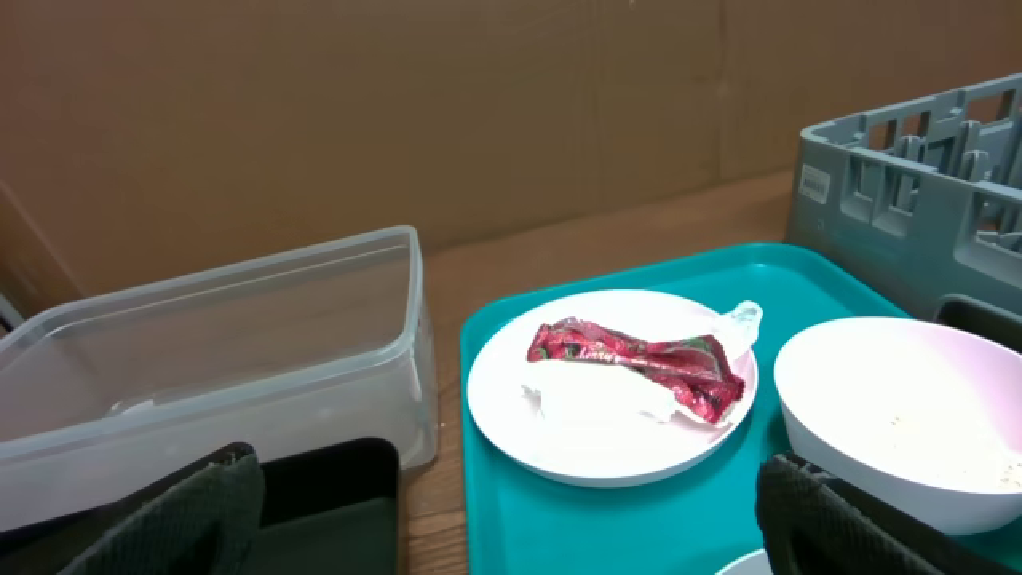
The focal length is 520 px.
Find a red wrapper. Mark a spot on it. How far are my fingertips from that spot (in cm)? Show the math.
Where the fingertips would meet: pixel (507, 473), depth ≈ 9.5 cm
Red wrapper: pixel (682, 364), depth ≈ 30.5 cm
Forward = object depth - fingertip depth = 30.5 - 9.5 = 21.0 cm
Right of the fingertips ≈ 10.1 cm
Down from the fingertips ≈ 1.0 cm
Total distance = √(forward² + right² + down²) = √(21.0² + 10.1² + 1.0²) = 23.3 cm
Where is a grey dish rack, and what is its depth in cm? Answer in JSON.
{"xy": [906, 206], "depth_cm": 35.2}
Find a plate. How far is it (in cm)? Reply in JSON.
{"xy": [633, 452], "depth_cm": 29.7}
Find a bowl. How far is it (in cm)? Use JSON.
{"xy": [899, 388], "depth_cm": 27.9}
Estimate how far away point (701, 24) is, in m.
0.539
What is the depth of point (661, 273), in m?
0.454
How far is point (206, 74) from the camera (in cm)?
49.8
